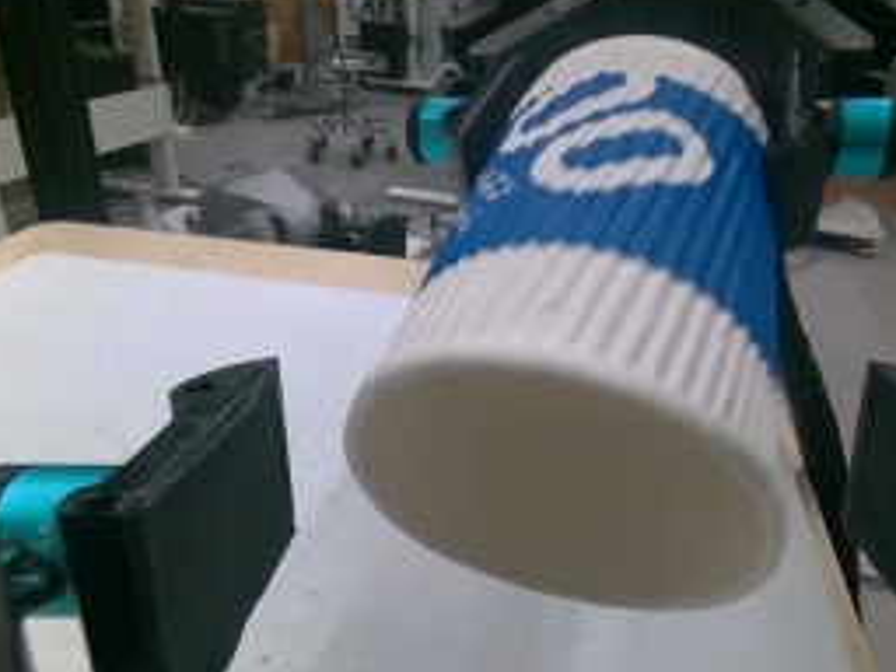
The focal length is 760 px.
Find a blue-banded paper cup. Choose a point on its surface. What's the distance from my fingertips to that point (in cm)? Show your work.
Where the fingertips would meet: at (571, 439), depth ≈ 11.2 cm
Blue-banded paper cup: at (565, 453), depth ≈ 10.1 cm
Ahead = object depth − fingertip depth = 10.1 − 11.2 = -1.1 cm
Right of the fingertips ≈ -0.2 cm
Down from the fingertips ≈ 0.1 cm
Total distance = √(ahead² + right² + down²) = √((-1.1)² + (-0.2)² + 0.1²) = 1.1 cm
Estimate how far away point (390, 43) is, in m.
4.453
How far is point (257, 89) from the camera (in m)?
4.215
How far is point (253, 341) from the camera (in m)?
0.441
